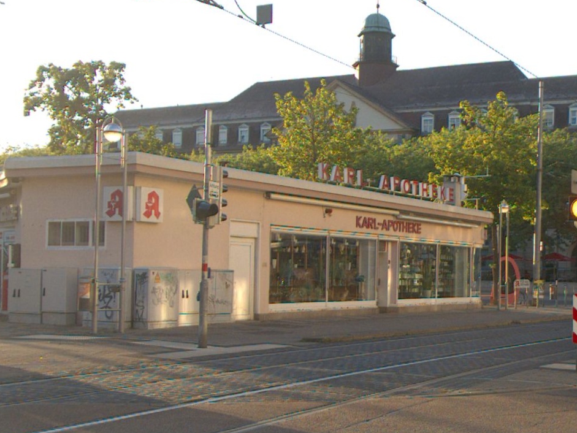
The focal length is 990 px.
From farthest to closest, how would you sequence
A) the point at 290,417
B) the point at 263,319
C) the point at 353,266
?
1. the point at 353,266
2. the point at 263,319
3. the point at 290,417

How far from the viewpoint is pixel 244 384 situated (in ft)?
41.0

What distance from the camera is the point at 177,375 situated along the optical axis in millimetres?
13482

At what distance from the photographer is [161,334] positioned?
20980mm

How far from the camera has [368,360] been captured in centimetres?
1573

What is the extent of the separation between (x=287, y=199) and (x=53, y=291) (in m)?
7.70

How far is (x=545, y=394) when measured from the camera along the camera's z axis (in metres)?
11.6

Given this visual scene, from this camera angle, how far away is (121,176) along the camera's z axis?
2490cm

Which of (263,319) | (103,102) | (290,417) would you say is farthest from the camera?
(103,102)

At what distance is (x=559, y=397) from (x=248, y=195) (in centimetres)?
1773

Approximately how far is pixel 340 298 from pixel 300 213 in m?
3.64

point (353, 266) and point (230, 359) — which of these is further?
point (353, 266)

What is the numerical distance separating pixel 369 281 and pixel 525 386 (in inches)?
886

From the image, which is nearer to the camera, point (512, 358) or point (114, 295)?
point (512, 358)

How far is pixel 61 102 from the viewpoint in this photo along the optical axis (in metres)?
42.9

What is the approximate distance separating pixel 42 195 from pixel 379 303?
14.0m

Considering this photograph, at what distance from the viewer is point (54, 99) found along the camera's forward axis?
145 ft

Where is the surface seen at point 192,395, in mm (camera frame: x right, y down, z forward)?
(-1063, 1890, 11112)

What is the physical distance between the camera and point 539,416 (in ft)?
32.2

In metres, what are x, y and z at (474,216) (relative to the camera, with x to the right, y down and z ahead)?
(7.77, -0.02, 40.93)

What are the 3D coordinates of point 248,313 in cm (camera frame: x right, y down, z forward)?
(-113, 265, 2853)

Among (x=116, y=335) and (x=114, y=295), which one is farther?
(x=114, y=295)

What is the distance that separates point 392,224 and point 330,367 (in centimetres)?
2128
